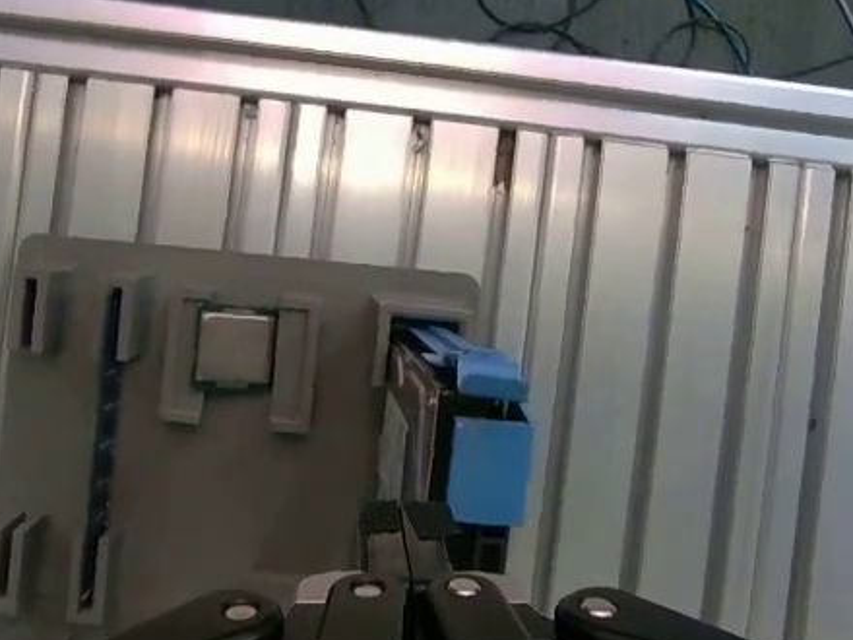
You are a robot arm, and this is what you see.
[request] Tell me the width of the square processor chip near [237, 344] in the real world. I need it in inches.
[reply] 1.2 in
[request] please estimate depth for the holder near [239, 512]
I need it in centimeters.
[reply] 34.0 cm
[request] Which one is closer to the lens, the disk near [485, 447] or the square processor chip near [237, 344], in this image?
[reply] The disk
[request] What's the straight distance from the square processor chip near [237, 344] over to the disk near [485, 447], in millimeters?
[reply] 163 mm
